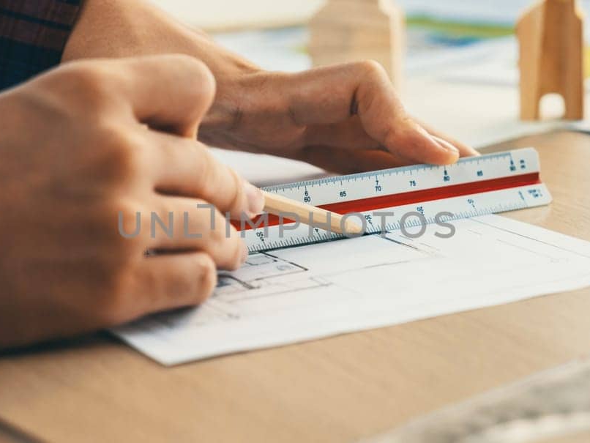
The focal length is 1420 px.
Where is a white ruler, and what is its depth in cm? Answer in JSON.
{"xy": [406, 197], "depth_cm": 47.7}
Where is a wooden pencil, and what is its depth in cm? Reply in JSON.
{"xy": [310, 214], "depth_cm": 43.1}
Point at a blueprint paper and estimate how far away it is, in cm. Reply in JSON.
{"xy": [375, 286], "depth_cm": 40.3}
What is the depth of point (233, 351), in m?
0.364
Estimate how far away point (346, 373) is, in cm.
35.3
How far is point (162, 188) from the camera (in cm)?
39.0
